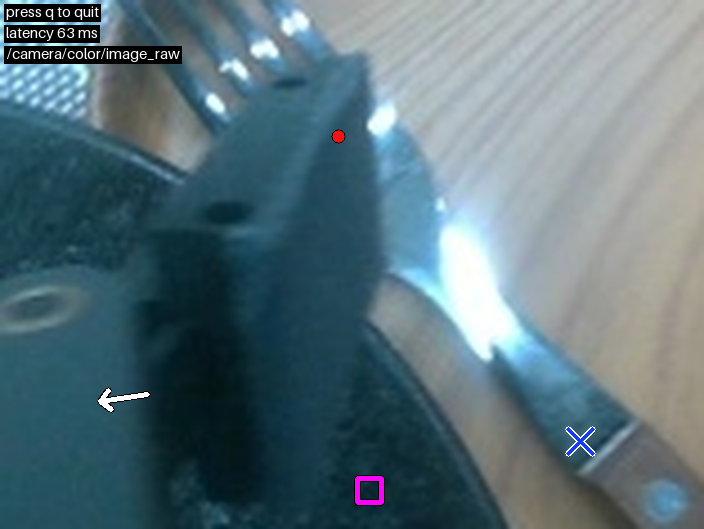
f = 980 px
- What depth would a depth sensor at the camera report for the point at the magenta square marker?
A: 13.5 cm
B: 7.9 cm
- A
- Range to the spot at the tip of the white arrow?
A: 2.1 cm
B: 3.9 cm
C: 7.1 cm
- C
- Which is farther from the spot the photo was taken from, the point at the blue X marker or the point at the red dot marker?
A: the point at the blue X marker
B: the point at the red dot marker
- A
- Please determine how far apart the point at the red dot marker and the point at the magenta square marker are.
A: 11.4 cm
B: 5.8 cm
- B
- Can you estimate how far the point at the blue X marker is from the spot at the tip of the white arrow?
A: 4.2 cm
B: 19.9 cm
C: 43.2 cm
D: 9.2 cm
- D
